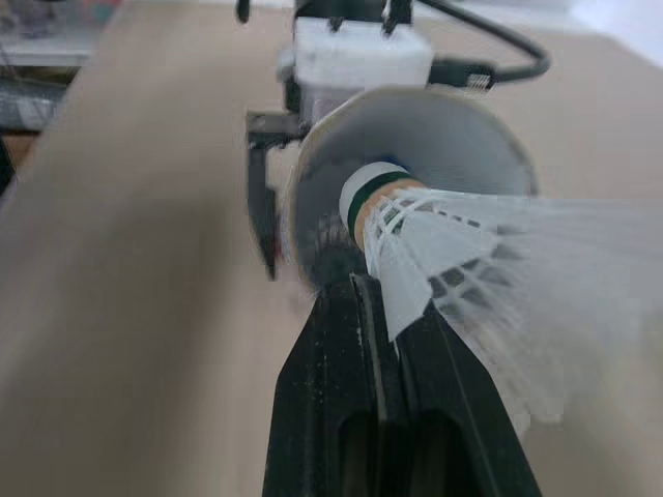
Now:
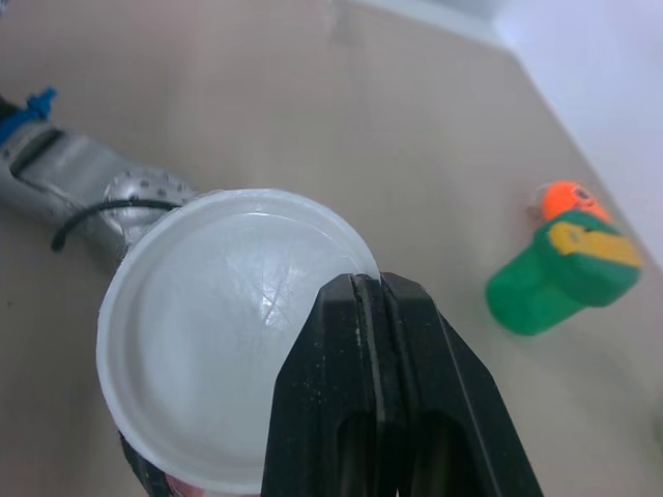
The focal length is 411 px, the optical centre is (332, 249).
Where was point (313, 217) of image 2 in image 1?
moved
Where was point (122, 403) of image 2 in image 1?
moved
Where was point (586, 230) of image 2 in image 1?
out of view
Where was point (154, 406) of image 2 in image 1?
moved
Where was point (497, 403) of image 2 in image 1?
on the gripper
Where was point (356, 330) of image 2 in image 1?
on the gripper
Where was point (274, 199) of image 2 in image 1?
moved
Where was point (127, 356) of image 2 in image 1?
moved
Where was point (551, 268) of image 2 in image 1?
out of view
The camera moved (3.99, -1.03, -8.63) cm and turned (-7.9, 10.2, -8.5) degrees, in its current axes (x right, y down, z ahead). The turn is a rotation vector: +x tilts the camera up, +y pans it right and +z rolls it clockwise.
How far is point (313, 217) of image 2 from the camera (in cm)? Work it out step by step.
Match in image 1: it moved, so can't triangulate
Estimated depth ≈ 10.4 cm
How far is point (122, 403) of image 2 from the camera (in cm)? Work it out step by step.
Match in image 1: it moved, so can't triangulate
Estimated depth ≈ 9.6 cm
